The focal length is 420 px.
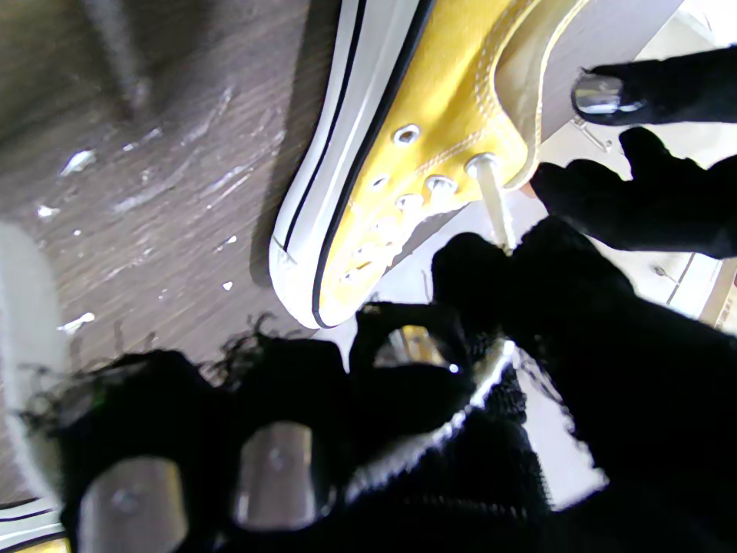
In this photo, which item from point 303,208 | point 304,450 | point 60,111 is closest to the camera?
point 304,450

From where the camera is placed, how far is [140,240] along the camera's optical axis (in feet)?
0.431

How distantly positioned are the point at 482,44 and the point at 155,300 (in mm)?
147

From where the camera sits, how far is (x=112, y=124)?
0.096 m

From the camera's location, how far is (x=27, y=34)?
7.1 cm

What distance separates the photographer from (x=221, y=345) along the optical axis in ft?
0.880

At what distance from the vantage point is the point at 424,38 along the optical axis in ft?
0.365

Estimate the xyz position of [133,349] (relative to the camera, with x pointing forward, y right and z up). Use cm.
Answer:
(18.2, -10.6, -3.3)

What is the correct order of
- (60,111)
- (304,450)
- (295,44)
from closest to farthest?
(304,450), (60,111), (295,44)

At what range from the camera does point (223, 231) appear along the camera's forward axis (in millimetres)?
168

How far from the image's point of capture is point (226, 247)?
18.0 cm

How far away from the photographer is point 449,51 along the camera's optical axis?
0.114 metres

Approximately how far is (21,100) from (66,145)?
14mm

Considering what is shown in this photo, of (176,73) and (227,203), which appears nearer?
(176,73)

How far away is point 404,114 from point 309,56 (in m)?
0.037

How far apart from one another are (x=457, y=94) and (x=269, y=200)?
0.091 m

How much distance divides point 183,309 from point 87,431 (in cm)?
14.1

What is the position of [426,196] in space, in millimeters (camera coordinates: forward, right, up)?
(165, 22, 31)

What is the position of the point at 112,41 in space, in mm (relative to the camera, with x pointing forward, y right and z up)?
(83, -53, 48)

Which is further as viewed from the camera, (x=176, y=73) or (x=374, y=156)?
(x=374, y=156)

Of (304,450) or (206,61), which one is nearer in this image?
(304,450)

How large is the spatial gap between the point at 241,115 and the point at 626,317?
114mm

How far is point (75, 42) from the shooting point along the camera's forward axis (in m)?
0.078
